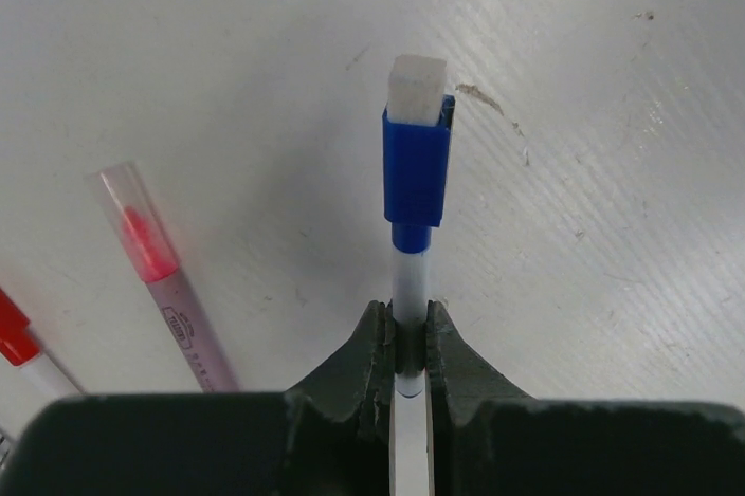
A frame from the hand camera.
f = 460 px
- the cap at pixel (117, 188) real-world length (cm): 4.0
